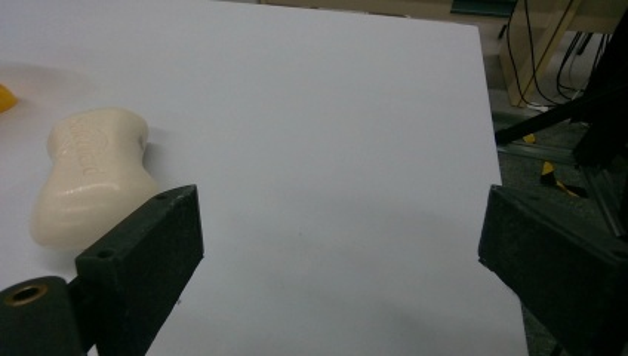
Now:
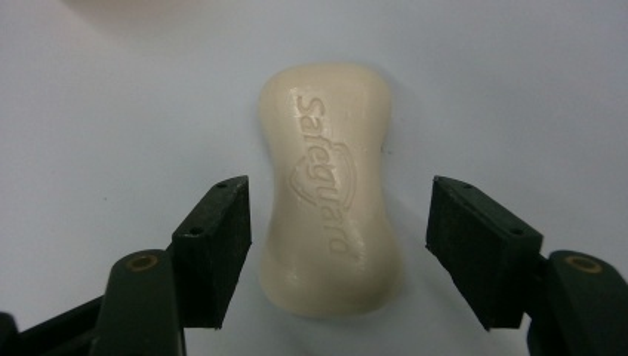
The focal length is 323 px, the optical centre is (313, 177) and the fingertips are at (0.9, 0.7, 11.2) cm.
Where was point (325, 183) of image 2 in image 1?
[84, 147]
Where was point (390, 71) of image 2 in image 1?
[158, 126]
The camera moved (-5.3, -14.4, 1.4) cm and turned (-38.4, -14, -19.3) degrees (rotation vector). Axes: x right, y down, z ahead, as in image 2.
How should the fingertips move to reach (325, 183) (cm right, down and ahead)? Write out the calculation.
Same point in image 1: (84, 147)
Lens distortion: small
Without the rotation = (84, 147) rotated by (38.4, 14, 19.3) degrees = (187, -197)
Disparity in y = -197 - 183 = -380 px
Pixels from centre = -197 - 177 = -374 px
Depth = (focal length * move down - pixels from centre * move ahead) / disparity = (323 * (-14.4) - (-374) * 1.4) / (-380) = (-4651.2 - (-523.6)) / (-380) = -4127.6 / (-380) = 10.9 cm
Right of the camera = (x - centre x) * depth / focal length = (325 - 313) * 10.9 / 323 = 0.4 cm
Down from the camera = (y - centre y) * depth / focal length = (183 - 177) * 10.9 / 323 = 0.2 cm
From the fingertips = (right, down, depth) - fingertips = (0.4, 0.2, 10.9) - (0.9, 0.7, 11.2) = (-0.5, -0.5, -0.3) cm
Between the fingers? yes
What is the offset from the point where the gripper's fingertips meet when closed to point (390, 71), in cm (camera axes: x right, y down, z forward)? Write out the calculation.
Same point in image 1: (158, 126)
Lens distortion: small
Without the rotation = (158, 126) rotated by (38.4, 14, 19.3) degrees = (278, -215)
Disparity in y = -215 - 71 = -286 px
Pixels from centre = -215 - 177 = -392 px
Depth = (focal length * move down - pixels from centre * move ahead) / disparity = (323 * (-14.4) - (-392) * 1.4) / (-286) = (-4651.2 - (-548.8)) / (-286) = -4102.4 / (-286) = 14.3 cm
Right of the camera = (x - centre x) * depth / focal length = (390 - 313) * 14.3 / 323 = 3.4 cm
Down from the camera = (y - centre y) * depth / focal length = (71 - 177) * 14.3 / 323 = -4.7 cm
From the fingertips = (right, down, depth) - fingertips = (3.4, -4.7, 14.3) - (0.9, 0.7, 11.2) = (2.5, -5.4, 3.1) cm
Between the fingers? no
